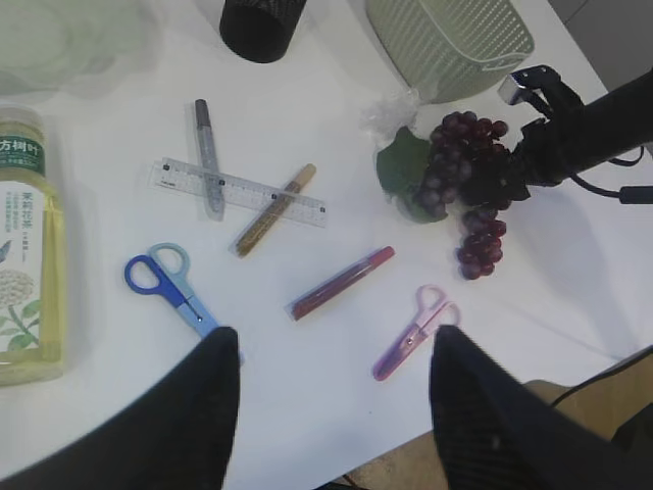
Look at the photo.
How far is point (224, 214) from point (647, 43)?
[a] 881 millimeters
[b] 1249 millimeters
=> b
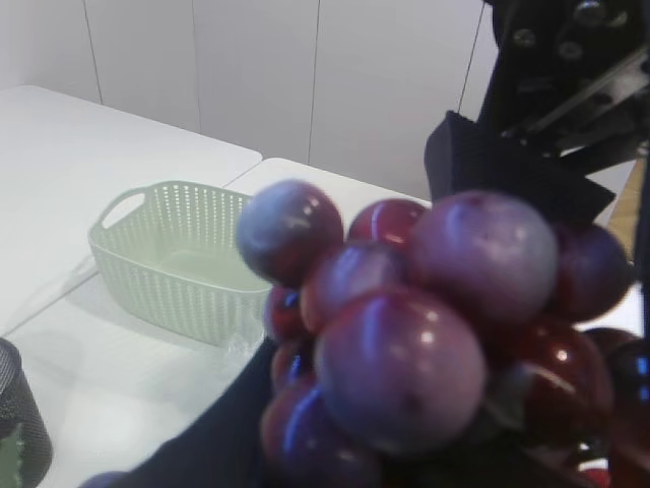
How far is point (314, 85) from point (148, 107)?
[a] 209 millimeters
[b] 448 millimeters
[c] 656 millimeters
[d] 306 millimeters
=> b
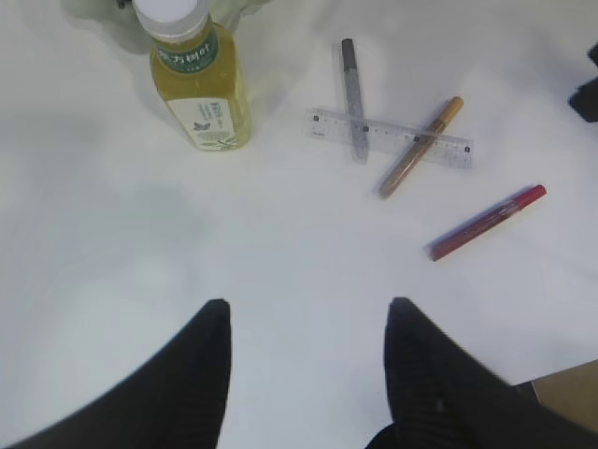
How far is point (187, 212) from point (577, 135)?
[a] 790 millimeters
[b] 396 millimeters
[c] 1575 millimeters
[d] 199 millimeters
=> b
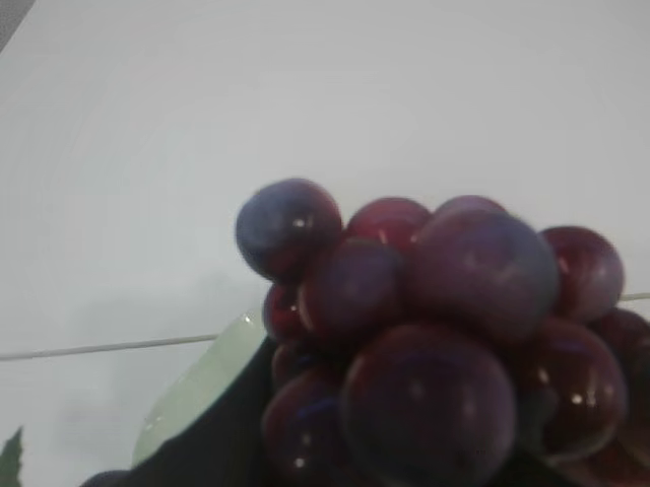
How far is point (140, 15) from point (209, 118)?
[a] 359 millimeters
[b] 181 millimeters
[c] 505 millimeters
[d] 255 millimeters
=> d
